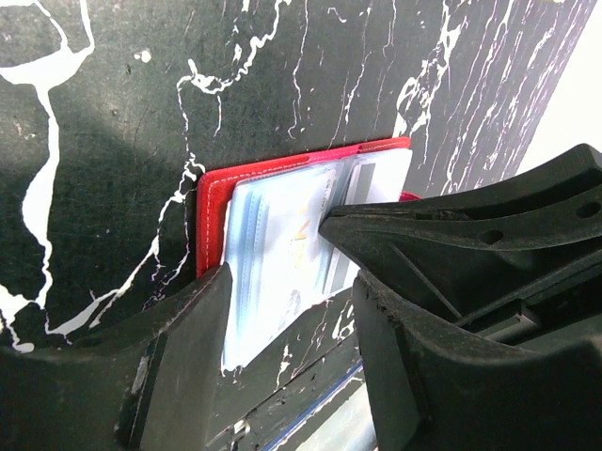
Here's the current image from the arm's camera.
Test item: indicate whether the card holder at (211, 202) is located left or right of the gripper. My answer: left.
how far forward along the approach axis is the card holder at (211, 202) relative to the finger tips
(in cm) Looks like 1.1 cm.
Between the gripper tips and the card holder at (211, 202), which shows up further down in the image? In the image, the gripper tips appear further down.
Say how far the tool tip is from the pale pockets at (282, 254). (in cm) 2.8 cm.
